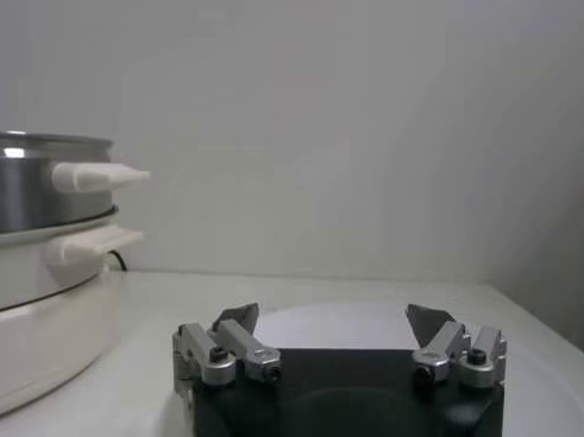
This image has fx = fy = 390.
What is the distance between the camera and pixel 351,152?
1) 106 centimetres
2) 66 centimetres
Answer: 2) 66 centimetres
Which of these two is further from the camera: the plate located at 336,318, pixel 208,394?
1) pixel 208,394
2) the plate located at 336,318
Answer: 2) the plate located at 336,318
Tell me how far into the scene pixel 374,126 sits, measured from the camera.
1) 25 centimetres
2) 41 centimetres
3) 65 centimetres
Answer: 3) 65 centimetres
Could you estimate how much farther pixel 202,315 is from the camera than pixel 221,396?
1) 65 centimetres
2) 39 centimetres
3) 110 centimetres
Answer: 2) 39 centimetres
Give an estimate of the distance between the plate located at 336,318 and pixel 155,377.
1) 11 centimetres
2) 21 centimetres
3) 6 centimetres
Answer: 2) 21 centimetres
